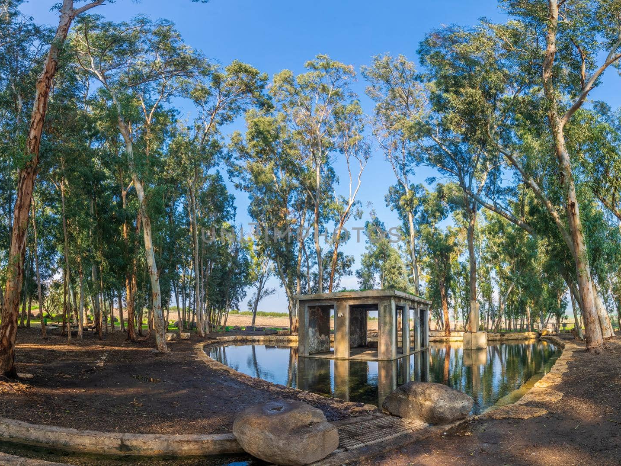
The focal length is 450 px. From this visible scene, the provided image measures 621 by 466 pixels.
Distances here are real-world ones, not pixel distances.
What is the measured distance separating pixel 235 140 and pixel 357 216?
11.6 m

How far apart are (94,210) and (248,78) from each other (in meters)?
12.3

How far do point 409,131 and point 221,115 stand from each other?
1208cm

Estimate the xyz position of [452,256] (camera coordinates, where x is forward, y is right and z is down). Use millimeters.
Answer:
(46960, 14587, 2434)

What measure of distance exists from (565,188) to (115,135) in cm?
1984

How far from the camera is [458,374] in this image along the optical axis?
16.6 metres

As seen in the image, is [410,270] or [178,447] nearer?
[178,447]

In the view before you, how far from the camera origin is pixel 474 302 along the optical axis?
1110 inches

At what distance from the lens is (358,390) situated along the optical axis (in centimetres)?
1297

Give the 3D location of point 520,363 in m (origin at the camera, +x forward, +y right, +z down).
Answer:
(21.04, 9.62, 5.97)

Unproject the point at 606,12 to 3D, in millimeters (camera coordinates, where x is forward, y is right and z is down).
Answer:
(17858, 11422, -8531)

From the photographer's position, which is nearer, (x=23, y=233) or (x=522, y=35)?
(x=23, y=233)

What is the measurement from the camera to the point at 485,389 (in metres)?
13.5

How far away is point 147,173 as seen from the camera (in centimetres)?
1915

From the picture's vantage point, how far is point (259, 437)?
6.24 meters

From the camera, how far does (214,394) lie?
34.7ft

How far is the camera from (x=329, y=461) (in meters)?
6.30

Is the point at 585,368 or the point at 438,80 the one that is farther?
the point at 438,80

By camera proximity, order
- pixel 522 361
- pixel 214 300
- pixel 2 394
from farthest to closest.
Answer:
pixel 214 300, pixel 522 361, pixel 2 394

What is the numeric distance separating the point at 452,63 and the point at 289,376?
17001mm

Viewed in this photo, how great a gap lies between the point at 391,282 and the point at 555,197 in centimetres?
3172

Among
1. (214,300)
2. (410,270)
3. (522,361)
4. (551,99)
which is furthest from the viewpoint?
(410,270)

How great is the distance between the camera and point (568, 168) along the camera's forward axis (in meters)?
17.9
